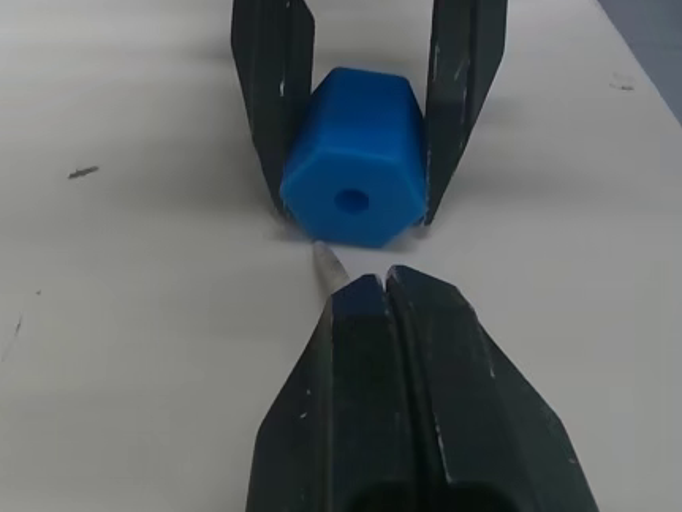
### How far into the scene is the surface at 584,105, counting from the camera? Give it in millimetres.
The surface at 584,105 sits about 183 millimetres away.

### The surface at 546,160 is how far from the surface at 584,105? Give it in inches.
Straight line: 1.2 inches.

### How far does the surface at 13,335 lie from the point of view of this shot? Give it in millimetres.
128 millimetres from the camera.

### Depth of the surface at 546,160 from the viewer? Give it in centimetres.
Depth: 16.7 centimetres.

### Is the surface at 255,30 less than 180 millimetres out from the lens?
Yes.

